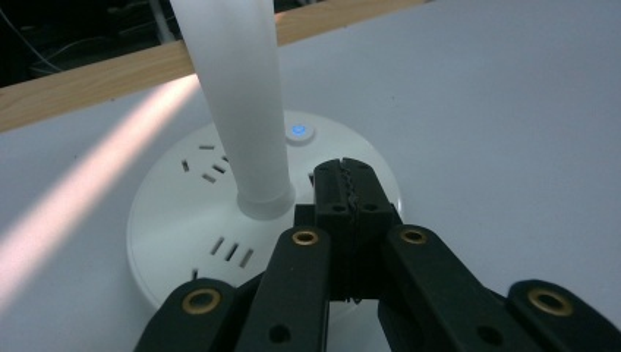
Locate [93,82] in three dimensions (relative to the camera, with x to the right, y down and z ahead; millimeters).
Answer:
(-181, -78, 263)

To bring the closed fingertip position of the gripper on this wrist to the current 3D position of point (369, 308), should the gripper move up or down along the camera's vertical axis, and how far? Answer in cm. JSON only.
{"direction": "down", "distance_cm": 4.4}

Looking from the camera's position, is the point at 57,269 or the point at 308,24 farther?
the point at 308,24

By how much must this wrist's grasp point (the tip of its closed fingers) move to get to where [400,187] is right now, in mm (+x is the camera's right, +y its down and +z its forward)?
(39, -2, 59)

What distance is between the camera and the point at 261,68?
0.260 ft

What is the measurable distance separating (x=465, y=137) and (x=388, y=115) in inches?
1.91

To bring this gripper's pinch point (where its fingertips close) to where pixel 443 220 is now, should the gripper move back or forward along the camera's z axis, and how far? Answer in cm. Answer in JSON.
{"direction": "forward", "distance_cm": 4.6}

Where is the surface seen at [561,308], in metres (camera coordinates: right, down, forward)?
(0.042, 0.022, 0.052)

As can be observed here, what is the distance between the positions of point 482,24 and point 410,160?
0.187 meters

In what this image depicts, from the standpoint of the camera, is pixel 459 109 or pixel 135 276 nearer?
pixel 135 276

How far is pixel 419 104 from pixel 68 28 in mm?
1652

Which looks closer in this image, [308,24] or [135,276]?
[135,276]

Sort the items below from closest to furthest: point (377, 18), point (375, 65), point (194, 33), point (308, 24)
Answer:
point (194, 33) → point (375, 65) → point (377, 18) → point (308, 24)

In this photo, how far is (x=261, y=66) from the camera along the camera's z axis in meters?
0.079

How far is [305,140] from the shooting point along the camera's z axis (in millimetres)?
153

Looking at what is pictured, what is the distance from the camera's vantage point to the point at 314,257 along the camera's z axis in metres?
0.065

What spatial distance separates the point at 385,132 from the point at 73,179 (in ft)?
0.603

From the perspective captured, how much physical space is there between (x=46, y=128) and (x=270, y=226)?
0.595 feet

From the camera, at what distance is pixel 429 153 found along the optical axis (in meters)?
0.187

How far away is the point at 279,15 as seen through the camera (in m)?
0.343

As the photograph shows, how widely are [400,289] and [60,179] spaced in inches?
7.67

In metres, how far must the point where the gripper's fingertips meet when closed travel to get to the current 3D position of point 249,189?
0.032

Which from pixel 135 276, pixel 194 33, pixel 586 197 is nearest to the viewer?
pixel 194 33

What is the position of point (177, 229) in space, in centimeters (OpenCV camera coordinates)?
(-5.3, 2.1, 12.5)

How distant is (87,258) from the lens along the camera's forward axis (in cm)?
14.8

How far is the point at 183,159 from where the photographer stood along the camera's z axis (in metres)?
0.149

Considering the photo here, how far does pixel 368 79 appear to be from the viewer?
23.3 cm
